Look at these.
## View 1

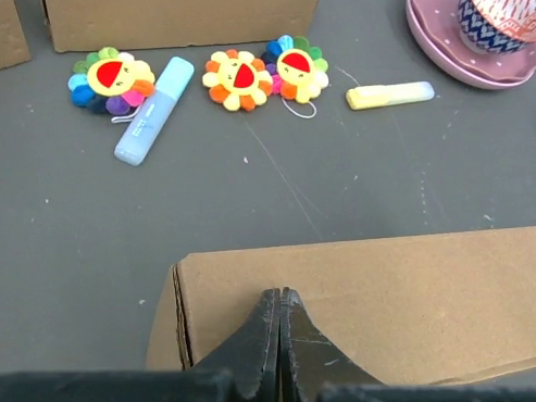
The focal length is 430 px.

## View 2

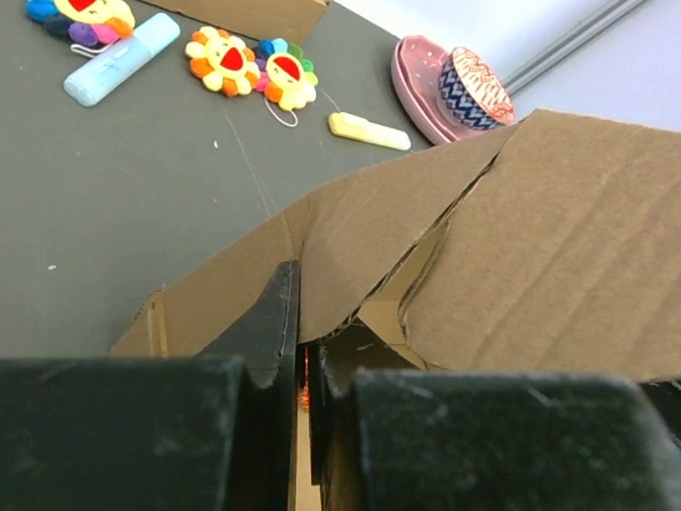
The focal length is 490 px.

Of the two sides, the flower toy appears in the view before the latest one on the left.
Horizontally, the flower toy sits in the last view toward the left.
